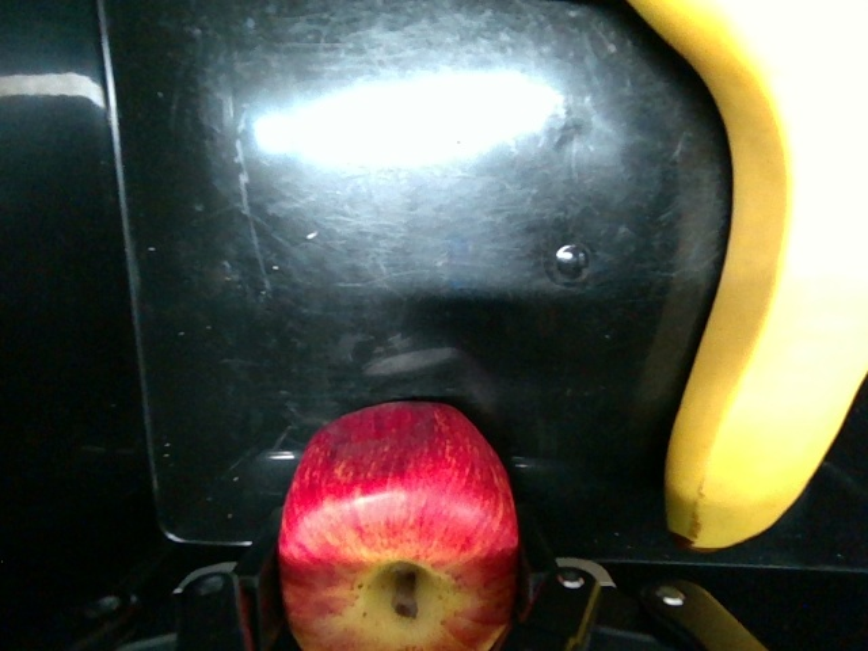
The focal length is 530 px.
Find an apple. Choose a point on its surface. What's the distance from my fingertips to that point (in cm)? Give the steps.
Where the fingertips would meet: at (405, 530), depth ≈ 16.4 cm
Apple: at (399, 541), depth ≈ 12.0 cm
Forward = object depth − fingertip depth = 12.0 − 16.4 = -4.4 cm
Right of the fingertips ≈ 0.1 cm
Down from the fingertips ≈ -1.4 cm
Straight-line distance = √(forward² + right² + down²) = √((-4.4)² + 0.1² + (-1.4)²) = 4.6 cm
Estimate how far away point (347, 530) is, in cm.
12.0
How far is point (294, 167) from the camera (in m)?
0.17
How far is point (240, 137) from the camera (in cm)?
16.7
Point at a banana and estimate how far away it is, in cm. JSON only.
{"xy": [781, 358], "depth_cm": 13.7}
